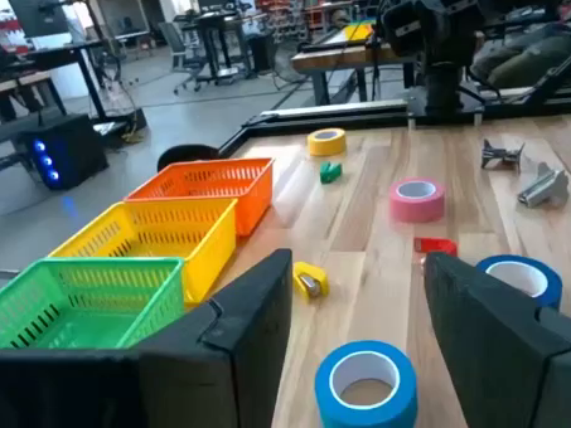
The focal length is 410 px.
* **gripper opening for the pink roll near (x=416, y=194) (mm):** 56
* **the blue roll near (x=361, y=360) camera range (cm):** 26.3
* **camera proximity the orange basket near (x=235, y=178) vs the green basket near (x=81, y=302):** green basket
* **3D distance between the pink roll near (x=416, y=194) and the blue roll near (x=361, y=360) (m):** 0.247
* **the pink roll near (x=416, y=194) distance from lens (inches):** 18.3
